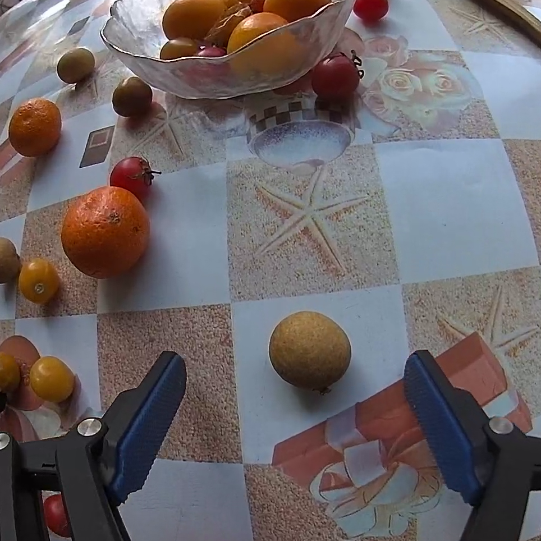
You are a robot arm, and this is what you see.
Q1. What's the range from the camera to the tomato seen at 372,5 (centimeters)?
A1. 15.0

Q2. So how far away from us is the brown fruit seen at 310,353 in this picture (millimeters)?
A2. 105

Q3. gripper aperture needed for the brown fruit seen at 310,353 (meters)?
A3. 0.027

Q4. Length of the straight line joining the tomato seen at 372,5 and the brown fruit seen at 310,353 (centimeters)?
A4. 18.4

